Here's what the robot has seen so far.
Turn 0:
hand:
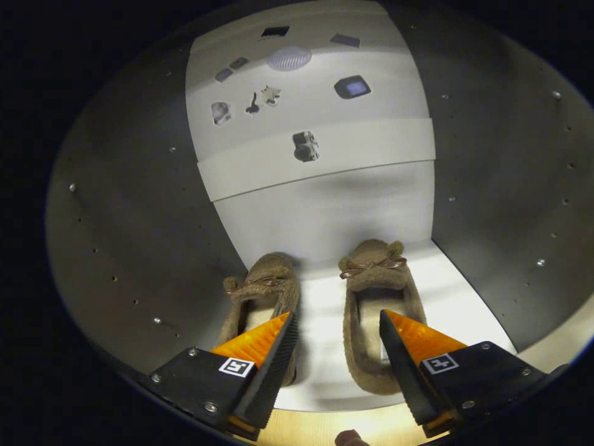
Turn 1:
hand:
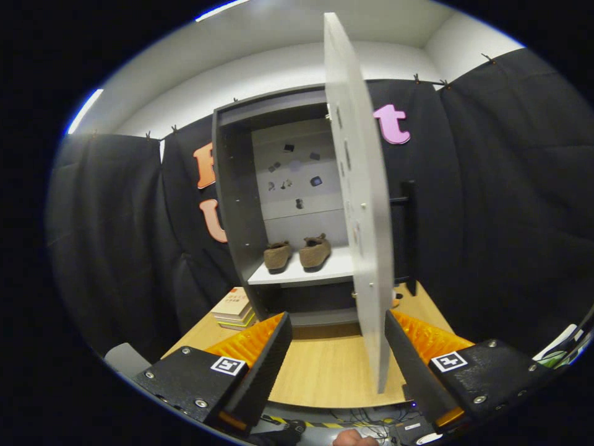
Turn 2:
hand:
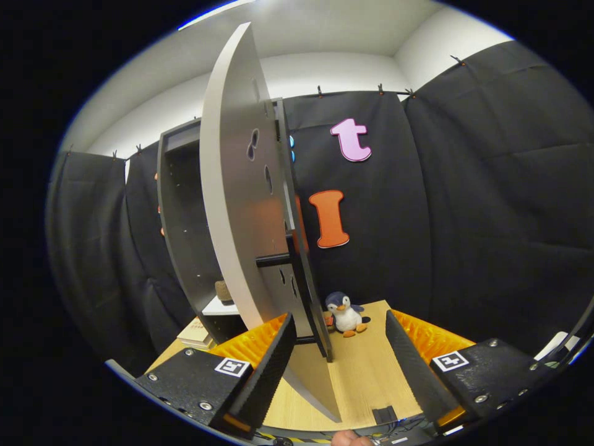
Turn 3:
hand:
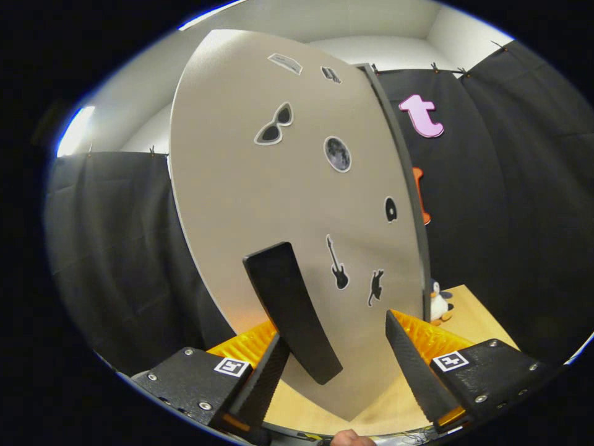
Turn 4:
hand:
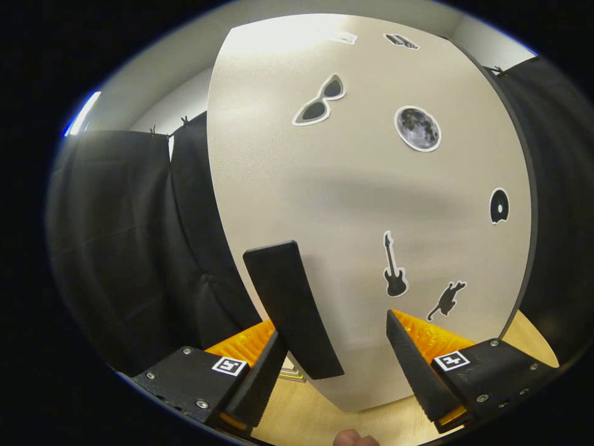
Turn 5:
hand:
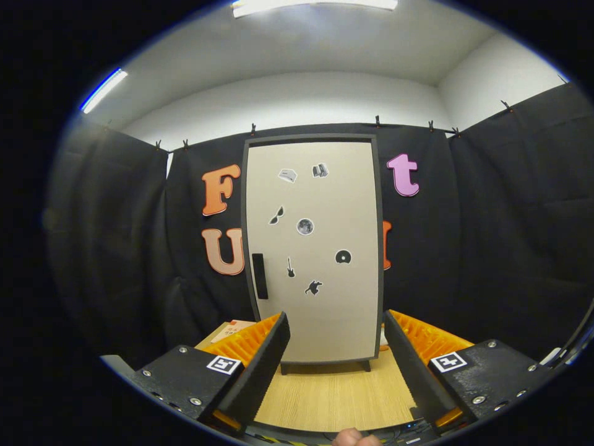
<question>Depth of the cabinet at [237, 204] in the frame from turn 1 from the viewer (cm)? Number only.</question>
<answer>63.8</answer>
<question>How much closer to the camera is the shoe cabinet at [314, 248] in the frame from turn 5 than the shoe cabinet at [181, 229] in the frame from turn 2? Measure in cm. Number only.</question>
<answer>14.0</answer>
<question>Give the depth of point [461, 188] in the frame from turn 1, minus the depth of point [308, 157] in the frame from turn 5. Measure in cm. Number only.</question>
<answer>29.9</answer>
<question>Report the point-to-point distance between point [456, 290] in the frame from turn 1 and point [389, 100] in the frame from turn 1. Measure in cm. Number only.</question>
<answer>124.9</answer>
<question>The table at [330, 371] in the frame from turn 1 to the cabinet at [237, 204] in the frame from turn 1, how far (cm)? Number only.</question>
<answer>66.1</answer>
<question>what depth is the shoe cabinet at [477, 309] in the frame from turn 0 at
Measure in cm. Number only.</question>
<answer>14.6</answer>
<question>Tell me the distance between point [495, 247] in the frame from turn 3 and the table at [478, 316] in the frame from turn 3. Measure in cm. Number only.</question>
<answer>38.5</answer>
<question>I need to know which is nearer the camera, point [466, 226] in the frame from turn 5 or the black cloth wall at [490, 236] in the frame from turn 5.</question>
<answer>black cloth wall at [490, 236] in the frame from turn 5</answer>
